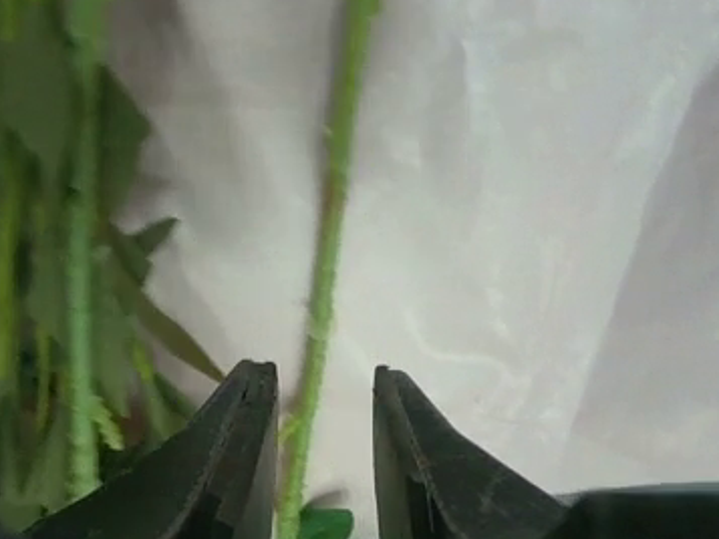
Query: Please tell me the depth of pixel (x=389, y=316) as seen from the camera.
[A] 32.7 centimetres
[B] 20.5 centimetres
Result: [B]
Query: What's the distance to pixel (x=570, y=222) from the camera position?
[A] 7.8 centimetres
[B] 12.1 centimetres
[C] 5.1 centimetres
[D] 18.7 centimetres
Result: [D]
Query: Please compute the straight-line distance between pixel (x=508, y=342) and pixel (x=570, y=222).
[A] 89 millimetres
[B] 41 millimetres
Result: [B]
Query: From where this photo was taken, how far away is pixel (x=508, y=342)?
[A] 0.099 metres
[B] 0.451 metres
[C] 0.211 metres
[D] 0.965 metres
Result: [C]
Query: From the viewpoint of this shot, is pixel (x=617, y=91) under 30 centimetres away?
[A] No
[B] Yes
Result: [B]
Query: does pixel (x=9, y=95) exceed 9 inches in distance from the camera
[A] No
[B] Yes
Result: [A]
